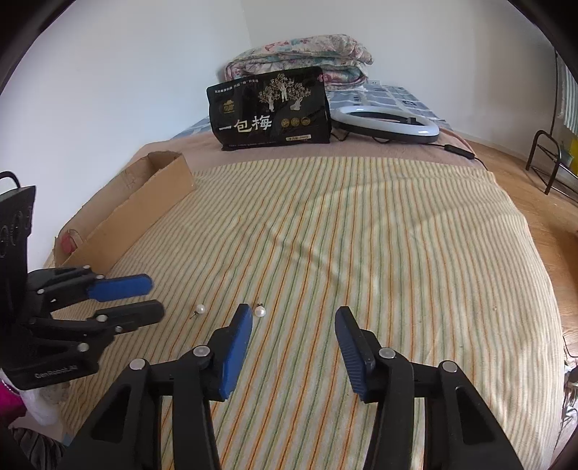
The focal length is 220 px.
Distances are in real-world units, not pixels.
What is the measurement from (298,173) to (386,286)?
0.201 m

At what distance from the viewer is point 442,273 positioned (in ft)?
0.540

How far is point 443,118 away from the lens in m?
1.103

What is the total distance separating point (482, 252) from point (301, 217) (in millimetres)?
204

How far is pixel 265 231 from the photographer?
0.751 feet

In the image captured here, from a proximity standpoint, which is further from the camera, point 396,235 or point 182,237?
point 182,237

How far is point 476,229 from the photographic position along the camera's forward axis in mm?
186

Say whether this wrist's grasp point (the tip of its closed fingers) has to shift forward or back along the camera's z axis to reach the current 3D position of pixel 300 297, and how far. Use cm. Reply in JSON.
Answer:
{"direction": "forward", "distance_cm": 4.8}

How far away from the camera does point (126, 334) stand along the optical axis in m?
0.168

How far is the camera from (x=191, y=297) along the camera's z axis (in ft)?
0.625

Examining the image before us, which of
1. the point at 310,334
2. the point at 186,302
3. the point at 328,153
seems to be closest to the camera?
the point at 310,334

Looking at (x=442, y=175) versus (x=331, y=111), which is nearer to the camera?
(x=442, y=175)

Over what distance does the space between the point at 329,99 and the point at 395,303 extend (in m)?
0.867

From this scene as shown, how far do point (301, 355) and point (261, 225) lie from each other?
142 millimetres

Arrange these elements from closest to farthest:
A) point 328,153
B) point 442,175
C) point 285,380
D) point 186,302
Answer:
point 285,380, point 186,302, point 442,175, point 328,153

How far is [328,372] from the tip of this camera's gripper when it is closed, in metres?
0.052

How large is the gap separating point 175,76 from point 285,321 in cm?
104.3

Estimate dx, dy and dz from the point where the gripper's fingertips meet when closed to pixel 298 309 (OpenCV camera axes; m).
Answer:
(0.005, 0.009, 0.041)

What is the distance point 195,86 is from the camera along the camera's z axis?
76.1cm

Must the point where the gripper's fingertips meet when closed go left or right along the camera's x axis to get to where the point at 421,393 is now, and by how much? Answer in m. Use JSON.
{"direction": "right", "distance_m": 0.047}

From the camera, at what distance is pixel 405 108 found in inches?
24.12

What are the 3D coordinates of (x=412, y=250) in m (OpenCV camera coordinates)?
(0.113, 0.000, 0.186)

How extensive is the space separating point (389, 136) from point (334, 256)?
29.2 centimetres

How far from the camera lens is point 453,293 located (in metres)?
0.152

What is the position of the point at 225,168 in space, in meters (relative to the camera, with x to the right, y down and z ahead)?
(-0.112, -0.140, 0.347)

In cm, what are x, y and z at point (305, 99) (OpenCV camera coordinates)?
(2.6, -26.7, 32.5)

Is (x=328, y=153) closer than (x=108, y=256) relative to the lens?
No
